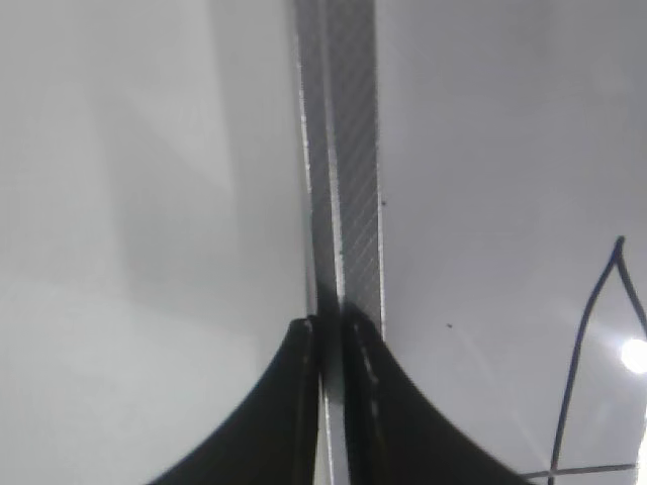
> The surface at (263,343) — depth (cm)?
About 16.9 centimeters.
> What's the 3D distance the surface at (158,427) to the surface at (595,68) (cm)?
About 18.5 centimeters.
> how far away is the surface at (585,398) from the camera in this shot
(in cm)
About 18.6 centimeters.
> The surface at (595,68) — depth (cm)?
About 15.2 centimeters.
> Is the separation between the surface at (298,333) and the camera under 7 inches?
Yes.
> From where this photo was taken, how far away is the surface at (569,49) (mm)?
About 149 millimeters.
